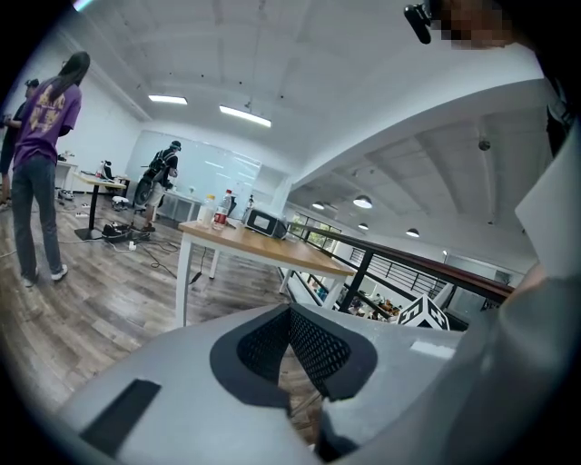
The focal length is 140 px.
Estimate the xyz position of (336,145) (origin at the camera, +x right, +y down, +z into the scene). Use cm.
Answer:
(76.8, -147.4, 200.2)

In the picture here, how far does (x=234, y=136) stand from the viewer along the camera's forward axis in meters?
3.42

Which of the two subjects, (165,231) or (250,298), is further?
(165,231)

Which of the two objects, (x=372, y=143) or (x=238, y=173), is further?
(x=238, y=173)

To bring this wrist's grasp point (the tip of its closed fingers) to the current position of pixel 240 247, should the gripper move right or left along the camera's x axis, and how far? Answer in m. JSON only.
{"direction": "left", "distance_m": 0.248}

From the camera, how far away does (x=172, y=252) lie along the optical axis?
1660mm

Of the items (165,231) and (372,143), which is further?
(165,231)

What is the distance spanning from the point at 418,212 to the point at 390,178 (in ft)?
9.29

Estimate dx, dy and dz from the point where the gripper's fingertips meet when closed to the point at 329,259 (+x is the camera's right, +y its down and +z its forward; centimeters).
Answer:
(30.1, 14.6, 92.7)

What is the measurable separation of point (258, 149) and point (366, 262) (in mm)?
4141

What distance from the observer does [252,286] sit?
172.1cm

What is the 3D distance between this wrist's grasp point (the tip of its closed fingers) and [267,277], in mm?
2193

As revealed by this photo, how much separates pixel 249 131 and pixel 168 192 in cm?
282.9

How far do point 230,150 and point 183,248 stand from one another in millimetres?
4041

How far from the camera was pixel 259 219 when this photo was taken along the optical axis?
1112 millimetres

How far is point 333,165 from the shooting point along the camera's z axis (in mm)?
2201

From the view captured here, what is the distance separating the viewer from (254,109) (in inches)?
116.62

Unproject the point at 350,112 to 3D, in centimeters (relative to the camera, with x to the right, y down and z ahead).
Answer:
(104.1, -209.8, 178.9)

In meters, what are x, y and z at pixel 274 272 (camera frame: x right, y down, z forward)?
(-0.295, 0.718, 2.504)

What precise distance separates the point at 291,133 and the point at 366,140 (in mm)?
3214

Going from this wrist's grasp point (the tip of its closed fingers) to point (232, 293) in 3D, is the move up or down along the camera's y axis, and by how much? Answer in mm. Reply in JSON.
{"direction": "down", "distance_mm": 617}

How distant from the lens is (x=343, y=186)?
18.220 ft

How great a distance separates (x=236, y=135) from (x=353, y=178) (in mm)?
4294

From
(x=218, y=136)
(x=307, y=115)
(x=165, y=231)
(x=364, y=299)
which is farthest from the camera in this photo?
(x=218, y=136)

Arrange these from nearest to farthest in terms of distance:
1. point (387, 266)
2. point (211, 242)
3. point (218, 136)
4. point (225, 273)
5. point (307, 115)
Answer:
1. point (211, 242)
2. point (225, 273)
3. point (307, 115)
4. point (218, 136)
5. point (387, 266)

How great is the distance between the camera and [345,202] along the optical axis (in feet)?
21.86

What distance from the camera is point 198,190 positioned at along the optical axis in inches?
132.94
